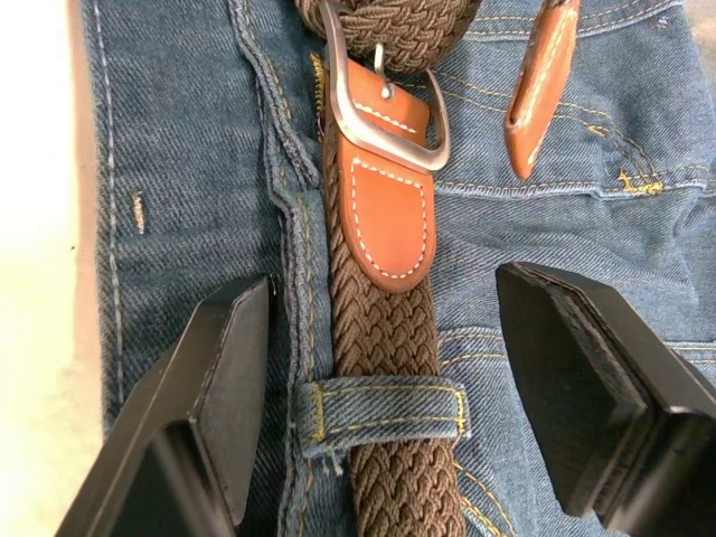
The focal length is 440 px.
Camera distance of point <672, 300>, in mm?
About 171 millimetres.
Camera distance of point <605, 59>, in mm?
About 184 millimetres.
Camera distance of point <694, 269>, in mm?
About 188 millimetres.
Camera distance of point <377, 426>, in mm?
About 87 millimetres.
Camera distance of point <124, 258>, in mm?
About 92 millimetres.
Camera distance of point <647, 62>, in mm?
About 184 millimetres.
How far off is point <111, 151> from whoever took this picture, in mm?
About 96 millimetres.
